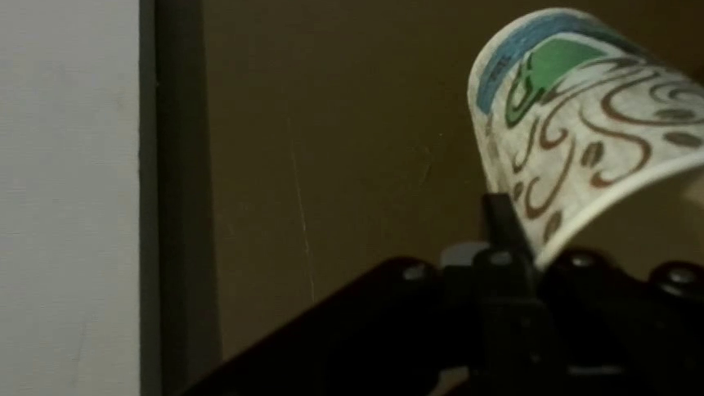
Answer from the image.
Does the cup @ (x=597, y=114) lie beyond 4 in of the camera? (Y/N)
Y

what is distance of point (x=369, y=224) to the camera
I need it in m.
about 0.425 m

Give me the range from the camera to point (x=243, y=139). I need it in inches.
about 18.2 in

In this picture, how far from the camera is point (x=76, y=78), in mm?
about 444 mm

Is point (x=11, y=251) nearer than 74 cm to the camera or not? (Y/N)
Y

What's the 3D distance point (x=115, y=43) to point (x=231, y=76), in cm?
about 8.7 cm

